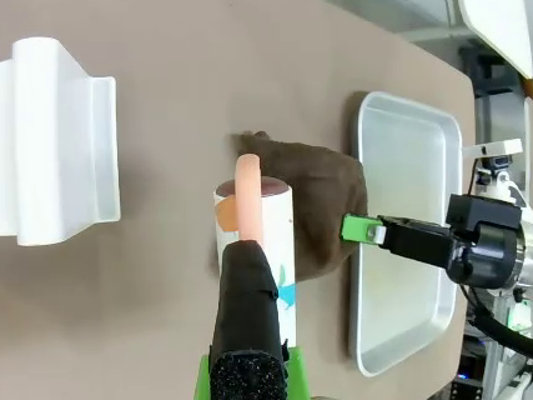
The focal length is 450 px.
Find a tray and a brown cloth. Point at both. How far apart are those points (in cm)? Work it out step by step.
Tray: at (407, 148), depth: about 62.0 cm
Brown cloth: at (323, 178), depth: about 39.4 cm
Offset in the image plane: about 19.8 cm
Depth offset = 62.0 - 39.4 = 22.6 cm
Straight-line distance = sqrt(offset in the image plane^2 + depth offset^2) = sqrt(19.8^2 + 22.6^2) = 30.0 cm
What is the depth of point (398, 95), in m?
0.59
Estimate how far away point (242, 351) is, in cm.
11.3
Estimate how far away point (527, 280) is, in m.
0.37
